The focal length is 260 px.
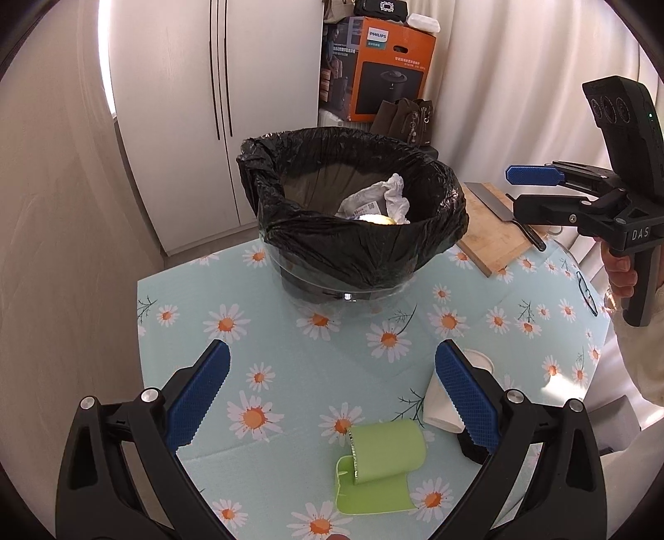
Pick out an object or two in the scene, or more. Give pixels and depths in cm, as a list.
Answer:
- black bag (357, 233): 20.7 cm
- wooden cutting board (494, 233): 49.4 cm
- daisy tablecloth (291, 366): 30.3 cm
- rolled green sheet (382, 461): 20.6 cm

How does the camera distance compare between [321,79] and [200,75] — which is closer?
[200,75]

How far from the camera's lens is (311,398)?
27.8 cm

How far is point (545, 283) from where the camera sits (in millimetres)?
432

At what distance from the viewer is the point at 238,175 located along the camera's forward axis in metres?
1.237

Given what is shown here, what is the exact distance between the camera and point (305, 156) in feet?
1.169

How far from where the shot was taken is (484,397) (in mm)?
67

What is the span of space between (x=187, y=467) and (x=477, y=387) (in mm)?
317

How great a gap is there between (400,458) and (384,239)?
22.6 centimetres

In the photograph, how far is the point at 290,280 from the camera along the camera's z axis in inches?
11.72

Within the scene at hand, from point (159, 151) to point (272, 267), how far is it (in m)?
1.028

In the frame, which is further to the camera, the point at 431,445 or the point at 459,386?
the point at 431,445

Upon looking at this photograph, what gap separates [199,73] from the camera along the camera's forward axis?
0.749 meters

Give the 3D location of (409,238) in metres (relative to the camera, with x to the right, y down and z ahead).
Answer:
(0.069, -0.028, 0.218)

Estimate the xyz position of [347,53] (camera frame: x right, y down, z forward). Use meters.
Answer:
(0.070, -0.944, 0.821)

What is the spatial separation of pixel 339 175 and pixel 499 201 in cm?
49.4

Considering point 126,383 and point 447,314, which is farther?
point 126,383

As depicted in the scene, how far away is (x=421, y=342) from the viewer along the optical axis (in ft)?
1.102
